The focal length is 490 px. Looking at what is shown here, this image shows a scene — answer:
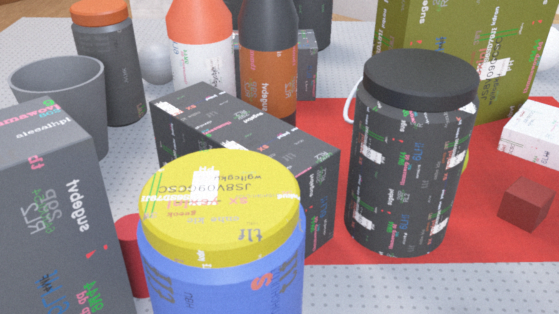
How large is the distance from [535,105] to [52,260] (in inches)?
20.52

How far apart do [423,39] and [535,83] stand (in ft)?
0.95

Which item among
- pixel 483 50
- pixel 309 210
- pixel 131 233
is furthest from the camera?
pixel 483 50

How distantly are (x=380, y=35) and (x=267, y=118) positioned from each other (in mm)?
177

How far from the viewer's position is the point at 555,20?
5.695 feet

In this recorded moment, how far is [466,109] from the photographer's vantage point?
1.083 feet

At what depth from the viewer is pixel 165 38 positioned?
2.676 feet

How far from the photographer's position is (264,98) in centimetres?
49.5

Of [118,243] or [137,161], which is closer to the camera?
[118,243]

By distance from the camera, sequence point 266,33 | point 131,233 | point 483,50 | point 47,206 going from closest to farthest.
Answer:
point 47,206 → point 131,233 → point 266,33 → point 483,50

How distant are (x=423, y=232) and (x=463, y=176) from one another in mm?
144

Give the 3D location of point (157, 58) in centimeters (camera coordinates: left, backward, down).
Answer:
(15.8, -62.9, -12.8)

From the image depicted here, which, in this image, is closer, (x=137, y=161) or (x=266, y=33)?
(x=266, y=33)

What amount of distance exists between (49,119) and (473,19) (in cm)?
40.6

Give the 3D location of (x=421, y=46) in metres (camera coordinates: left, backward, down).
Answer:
(-0.140, -0.479, -0.109)

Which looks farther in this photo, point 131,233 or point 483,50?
point 483,50

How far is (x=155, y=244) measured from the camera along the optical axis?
0.730 feet

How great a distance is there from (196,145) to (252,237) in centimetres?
20.0

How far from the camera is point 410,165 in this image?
342 mm

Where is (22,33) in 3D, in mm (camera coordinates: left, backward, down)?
(440, -832, -211)

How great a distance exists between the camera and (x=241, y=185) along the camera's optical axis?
0.24 metres

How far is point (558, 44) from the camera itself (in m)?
0.66

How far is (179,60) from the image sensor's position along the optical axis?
51.0 centimetres
